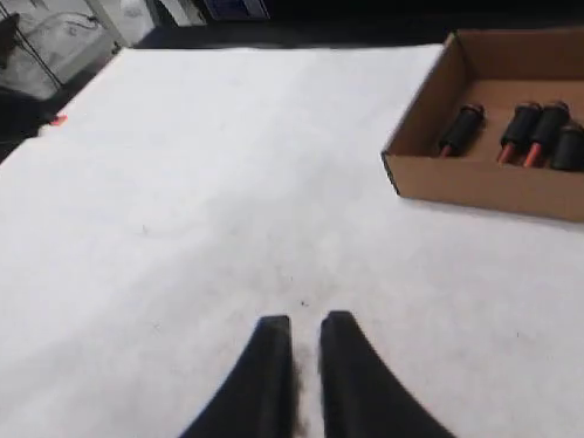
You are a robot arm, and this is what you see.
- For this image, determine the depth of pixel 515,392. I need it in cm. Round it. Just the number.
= 33
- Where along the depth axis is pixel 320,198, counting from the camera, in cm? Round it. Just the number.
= 49
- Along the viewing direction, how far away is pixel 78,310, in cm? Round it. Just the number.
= 52
